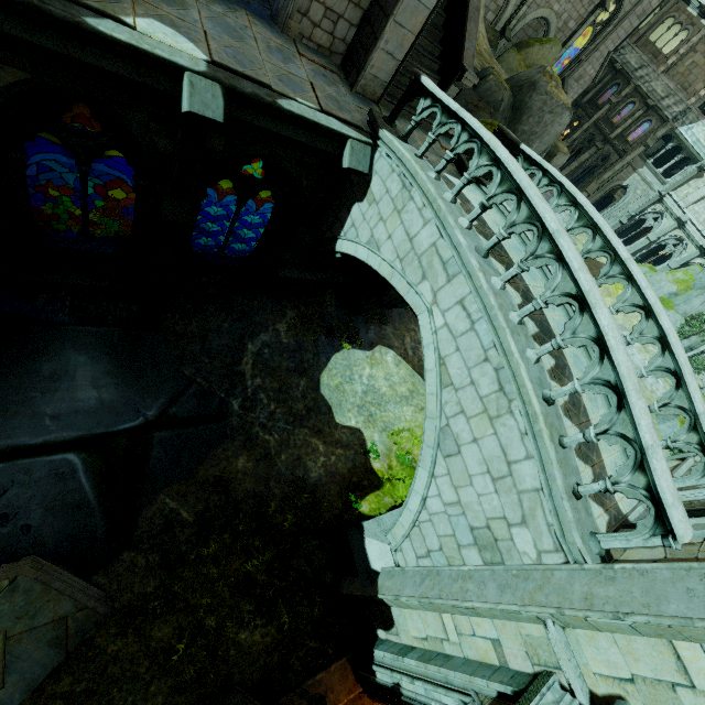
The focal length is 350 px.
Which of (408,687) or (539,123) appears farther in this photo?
(539,123)

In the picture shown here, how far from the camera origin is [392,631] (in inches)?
302

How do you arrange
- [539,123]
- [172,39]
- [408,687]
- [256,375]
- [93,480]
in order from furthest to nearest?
[539,123] > [256,375] > [93,480] > [408,687] > [172,39]

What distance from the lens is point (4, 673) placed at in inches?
227

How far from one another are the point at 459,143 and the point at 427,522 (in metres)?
7.29

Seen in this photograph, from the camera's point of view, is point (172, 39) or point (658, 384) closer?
point (172, 39)

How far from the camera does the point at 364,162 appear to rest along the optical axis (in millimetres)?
7805

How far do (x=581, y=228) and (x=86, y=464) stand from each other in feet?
39.5

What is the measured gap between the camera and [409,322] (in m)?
15.7

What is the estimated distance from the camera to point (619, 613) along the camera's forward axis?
3930mm

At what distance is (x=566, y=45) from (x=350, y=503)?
3506cm

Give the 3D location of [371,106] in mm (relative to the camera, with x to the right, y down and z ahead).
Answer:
(480, -6128, 8773)

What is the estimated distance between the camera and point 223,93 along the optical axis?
19.4ft

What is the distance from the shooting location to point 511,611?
518cm

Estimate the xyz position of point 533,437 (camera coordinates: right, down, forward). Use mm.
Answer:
(2709, 1276, 5270)

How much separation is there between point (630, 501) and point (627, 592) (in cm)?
330

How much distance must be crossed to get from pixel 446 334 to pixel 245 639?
7.65 metres

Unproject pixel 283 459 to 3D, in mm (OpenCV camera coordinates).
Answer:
(-1944, 3033, 9953)

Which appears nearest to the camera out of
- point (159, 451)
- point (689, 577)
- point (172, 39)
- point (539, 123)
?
point (689, 577)

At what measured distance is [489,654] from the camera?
19.0 ft

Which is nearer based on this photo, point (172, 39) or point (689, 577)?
point (689, 577)

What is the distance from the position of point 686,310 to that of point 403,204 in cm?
3527

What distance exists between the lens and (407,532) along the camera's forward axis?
7.48m
